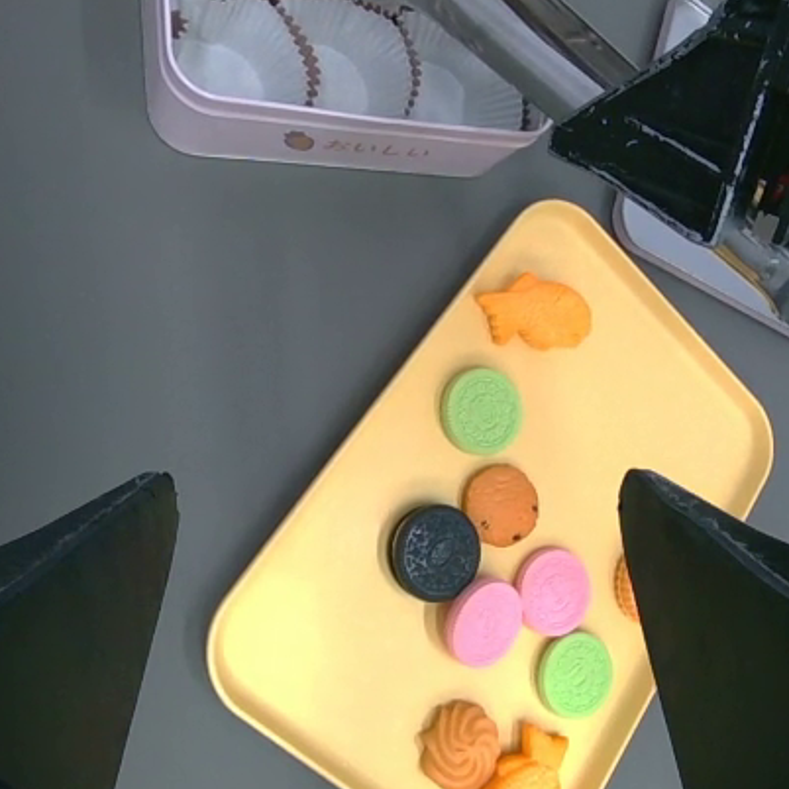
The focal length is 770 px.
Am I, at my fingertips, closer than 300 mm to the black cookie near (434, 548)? Yes
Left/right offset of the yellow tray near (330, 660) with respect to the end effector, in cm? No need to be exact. 3 cm left
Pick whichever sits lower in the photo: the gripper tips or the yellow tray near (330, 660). The yellow tray near (330, 660)
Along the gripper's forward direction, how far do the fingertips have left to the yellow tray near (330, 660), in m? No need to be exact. 0.05 m
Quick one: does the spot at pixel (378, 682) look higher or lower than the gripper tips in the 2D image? Lower
